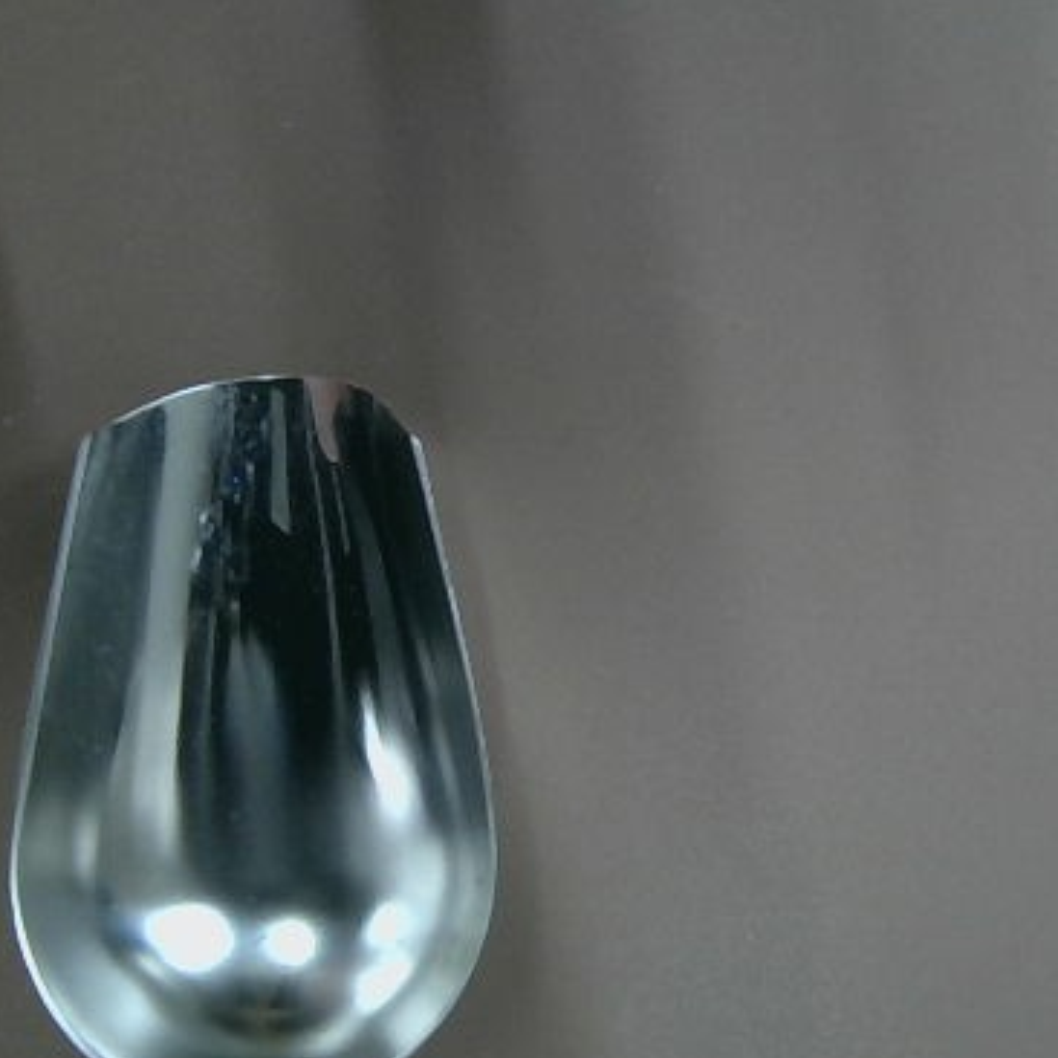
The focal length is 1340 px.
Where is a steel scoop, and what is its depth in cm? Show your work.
Pixel: (252, 839)
Edge pixels: (15, 832), (492, 832)
Apparent size = 492 - 15 = 477 px
Physical size ~ 9.5 cm
Depth = focal length * physical size / apparent size = 1340 * 9.5 / 477 = 26.7 cm
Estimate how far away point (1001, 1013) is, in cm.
31.1
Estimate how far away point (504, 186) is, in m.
0.284
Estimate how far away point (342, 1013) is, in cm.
27.5
